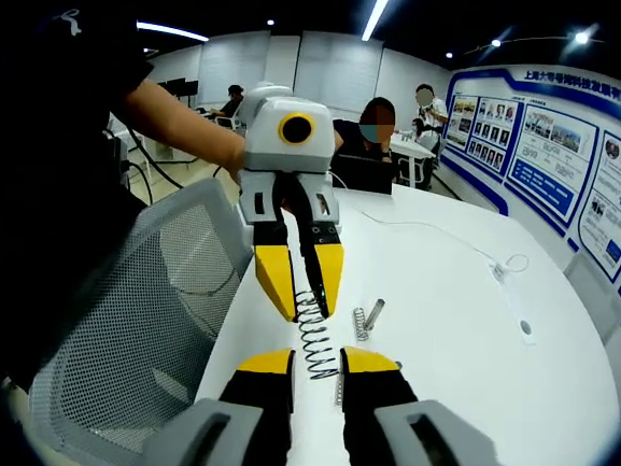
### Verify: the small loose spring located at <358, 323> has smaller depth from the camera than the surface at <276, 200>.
No

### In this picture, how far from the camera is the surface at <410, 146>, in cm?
204.3 cm

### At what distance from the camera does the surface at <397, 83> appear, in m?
3.607 m

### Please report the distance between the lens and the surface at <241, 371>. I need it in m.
0.077 m

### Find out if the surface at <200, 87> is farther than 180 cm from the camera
Yes

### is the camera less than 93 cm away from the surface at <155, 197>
No

